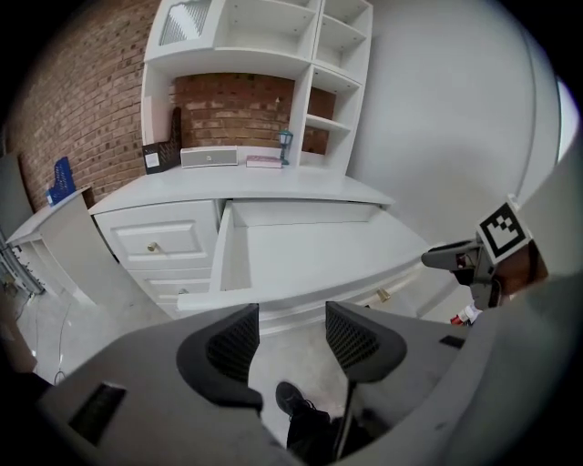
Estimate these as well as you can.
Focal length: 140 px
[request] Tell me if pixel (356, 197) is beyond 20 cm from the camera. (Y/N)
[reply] Y
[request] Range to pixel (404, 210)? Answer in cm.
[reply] 57.3 cm
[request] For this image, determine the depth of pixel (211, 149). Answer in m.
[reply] 0.471 m
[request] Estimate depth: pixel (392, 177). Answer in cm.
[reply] 61.3 cm
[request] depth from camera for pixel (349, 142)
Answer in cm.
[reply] 62.0 cm
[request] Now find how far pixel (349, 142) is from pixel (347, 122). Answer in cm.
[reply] 12.2 cm
